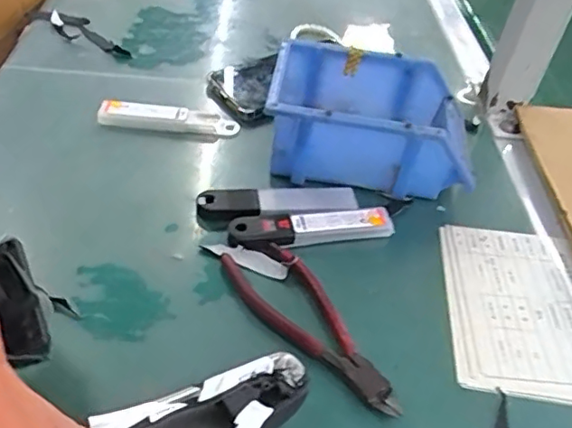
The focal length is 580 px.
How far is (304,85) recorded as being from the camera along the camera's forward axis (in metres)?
0.544

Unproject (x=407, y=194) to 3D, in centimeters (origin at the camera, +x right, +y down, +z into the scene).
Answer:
(10.4, -1.7, 49.9)

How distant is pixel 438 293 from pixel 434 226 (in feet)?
0.235

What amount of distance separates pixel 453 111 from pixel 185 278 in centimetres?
29.0

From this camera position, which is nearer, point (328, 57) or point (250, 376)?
point (250, 376)

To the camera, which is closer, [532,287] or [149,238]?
[532,287]

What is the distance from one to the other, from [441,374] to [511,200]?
201 mm

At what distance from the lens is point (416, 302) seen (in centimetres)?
42.8

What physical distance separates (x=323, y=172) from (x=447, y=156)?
0.336 ft

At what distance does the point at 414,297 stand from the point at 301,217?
10.5 centimetres

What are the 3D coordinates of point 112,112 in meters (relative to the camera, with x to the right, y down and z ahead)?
(-0.159, -0.093, 0.530)

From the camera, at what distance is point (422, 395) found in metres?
0.369

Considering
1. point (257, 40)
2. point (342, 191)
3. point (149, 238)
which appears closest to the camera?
point (342, 191)

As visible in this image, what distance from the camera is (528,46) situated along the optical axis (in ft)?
2.700

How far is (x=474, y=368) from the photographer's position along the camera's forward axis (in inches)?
15.24

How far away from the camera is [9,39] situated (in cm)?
66.5

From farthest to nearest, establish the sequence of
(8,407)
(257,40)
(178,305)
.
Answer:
1. (257,40)
2. (178,305)
3. (8,407)

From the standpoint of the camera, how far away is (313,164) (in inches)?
19.22

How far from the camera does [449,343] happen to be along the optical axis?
40.5 centimetres

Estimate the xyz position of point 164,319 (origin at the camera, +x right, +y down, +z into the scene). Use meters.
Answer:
(-0.082, 0.071, 0.392)

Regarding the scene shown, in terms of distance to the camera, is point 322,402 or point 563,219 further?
point 563,219

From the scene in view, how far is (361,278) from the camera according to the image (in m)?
0.437

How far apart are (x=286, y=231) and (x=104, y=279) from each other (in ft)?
0.451
